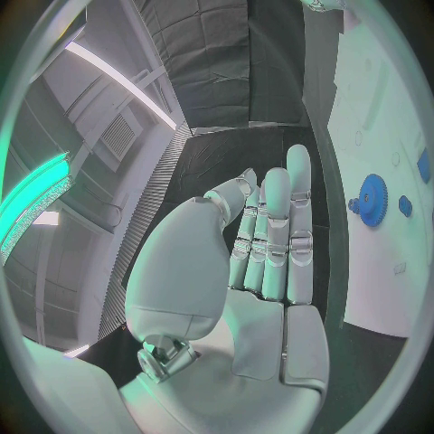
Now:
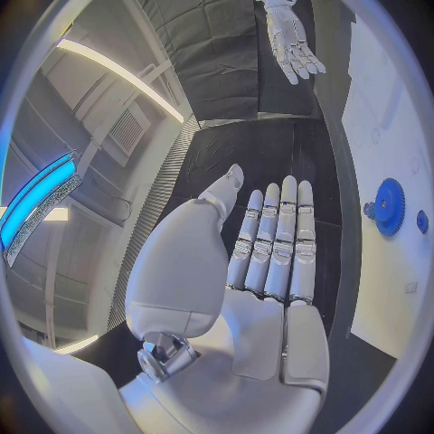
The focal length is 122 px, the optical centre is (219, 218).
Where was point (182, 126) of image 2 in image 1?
[174, 132]
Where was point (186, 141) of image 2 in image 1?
[178, 147]
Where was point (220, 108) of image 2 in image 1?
[212, 115]
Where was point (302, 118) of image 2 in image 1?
[291, 126]
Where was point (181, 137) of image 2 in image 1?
[173, 144]
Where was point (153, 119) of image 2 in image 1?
[145, 125]
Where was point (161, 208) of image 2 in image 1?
[152, 214]
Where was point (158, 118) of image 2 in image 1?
[150, 124]
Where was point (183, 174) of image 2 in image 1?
[174, 180]
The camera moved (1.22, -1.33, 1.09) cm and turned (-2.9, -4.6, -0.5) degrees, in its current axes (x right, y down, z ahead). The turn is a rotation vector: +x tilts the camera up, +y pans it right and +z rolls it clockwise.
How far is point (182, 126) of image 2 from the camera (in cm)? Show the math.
In image 1: (174, 132)
Lens distortion: too large to triangulate
Depth by eye ≈ 173.4 cm
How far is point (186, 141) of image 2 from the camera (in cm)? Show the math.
In image 1: (178, 147)
Lens distortion: too large to triangulate
Depth by eye ≈ 144.7 cm
